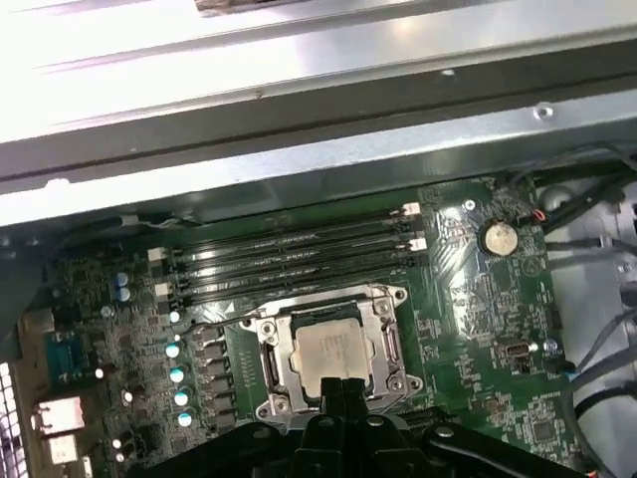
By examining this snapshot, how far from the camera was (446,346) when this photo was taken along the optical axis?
0.242 metres

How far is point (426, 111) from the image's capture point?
93mm

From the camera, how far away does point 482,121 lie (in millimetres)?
93

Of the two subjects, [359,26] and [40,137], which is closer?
[40,137]

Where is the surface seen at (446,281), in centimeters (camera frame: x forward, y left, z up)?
(24.2, -8.0, -2.3)

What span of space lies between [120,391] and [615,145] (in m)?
0.316

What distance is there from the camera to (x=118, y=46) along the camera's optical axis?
264 millimetres

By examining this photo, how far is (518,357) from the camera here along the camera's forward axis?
0.239 meters

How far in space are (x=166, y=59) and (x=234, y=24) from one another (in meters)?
0.052

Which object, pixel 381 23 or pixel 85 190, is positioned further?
pixel 381 23

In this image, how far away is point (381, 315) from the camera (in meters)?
0.234

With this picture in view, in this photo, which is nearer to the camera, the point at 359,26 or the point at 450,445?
the point at 450,445

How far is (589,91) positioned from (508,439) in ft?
0.734

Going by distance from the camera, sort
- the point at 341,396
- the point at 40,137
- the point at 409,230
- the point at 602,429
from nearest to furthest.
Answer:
the point at 40,137 → the point at 341,396 → the point at 409,230 → the point at 602,429

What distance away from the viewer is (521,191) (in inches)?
9.59

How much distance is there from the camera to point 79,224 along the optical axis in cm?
17.6

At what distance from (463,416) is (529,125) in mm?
204

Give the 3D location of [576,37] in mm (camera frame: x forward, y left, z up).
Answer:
(270, -180, 142)

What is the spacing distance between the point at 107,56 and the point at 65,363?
20.0 centimetres

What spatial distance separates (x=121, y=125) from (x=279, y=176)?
1.48 inches

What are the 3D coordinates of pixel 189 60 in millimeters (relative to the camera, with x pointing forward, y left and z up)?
(266, 86, 124)

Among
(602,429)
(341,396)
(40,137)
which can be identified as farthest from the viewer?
(602,429)

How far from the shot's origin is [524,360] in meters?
0.238
